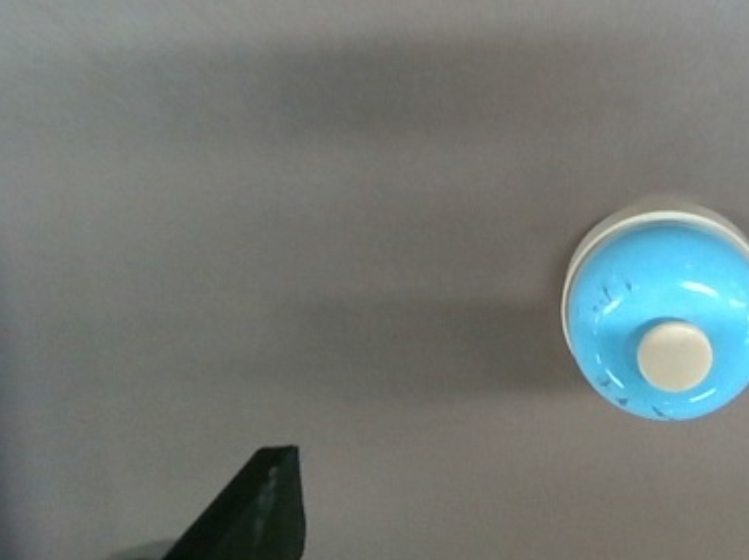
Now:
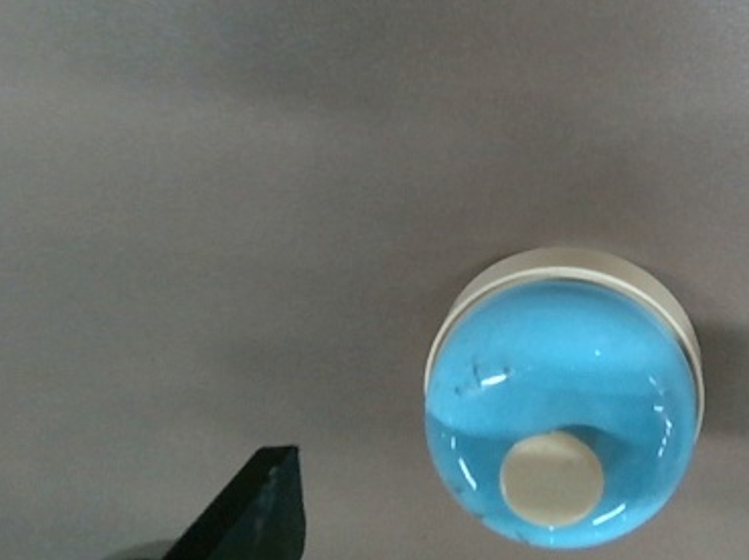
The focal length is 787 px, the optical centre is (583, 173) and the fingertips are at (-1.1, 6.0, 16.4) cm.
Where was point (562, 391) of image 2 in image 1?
[671, 296]
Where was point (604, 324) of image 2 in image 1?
[691, 247]
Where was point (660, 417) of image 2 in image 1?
[743, 307]
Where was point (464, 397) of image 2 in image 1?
[601, 311]
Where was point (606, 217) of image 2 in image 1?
[675, 174]
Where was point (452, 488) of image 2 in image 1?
[598, 383]
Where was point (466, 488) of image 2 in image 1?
[610, 380]
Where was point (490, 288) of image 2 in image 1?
[603, 236]
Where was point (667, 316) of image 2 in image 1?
[734, 236]
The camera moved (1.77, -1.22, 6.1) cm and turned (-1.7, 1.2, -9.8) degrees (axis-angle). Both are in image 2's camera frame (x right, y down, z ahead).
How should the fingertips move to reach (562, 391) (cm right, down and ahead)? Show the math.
In image 1: (671, 296)
Lens distortion: small
Without the rotation = (671, 296) rotated by (1.7, -1.2, 9.8) degrees = (634, 284)
Shift in y = 284 - 391 = -107 px
Pixels from centre = 284 - 173 = 111 px
Depth = (focal length * move down - pixels from centre * move ahead) / shift = (787 * (-1.22) - 111 * 6.1) / (-107) = (-960.14 - 677.1) / (-107) = -1637.24 / (-107) = 15.3 cm
Right of the camera = (x - centre x) * depth / focal length = (562 - 583) * 15.3 / 787 = -0.4 cm
Down from the camera = (y - centre y) * depth / focal length = (391 - 173) * 15.3 / 787 = 4.2 cm
Offset = (right, down, depth) - fingertips = (-0.4, 4.2, 15.3) - (-1.1, 6.0, 16.4) = (0.7, -1.8, -1.1) cm
Between the fingers? maybe
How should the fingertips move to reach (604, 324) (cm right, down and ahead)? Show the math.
In image 1: (691, 247)
Lens distortion: small
Without the rotation = (691, 247) rotated by (1.7, -1.2, 9.8) degrees = (662, 239)
Shift in y = 239 - 324 = -85 px
Pixels from centre = 239 - 173 = 66 px
Depth = (focal length * move down - pixels from centre * move ahead) / shift = (787 * (-1.22) - 66 * 6.1) / (-85) = (-960.14 - 402.6) / (-85) = -1362.74 / (-85) = 16.0 cm
Right of the camera = (x - centre x) * depth / focal length = (604 - 583) * 16.0 / 787 = 0.4 cm
Down from the camera = (y - centre y) * depth / focal length = (324 - 173) * 16.0 / 787 = 3.1 cm
Offset = (right, down, depth) - fingertips = (0.4, 3.1, 16.0) - (-1.1, 6.0, 16.4) = (1.5, -2.9, -0.4) cm
Between the fingers? no
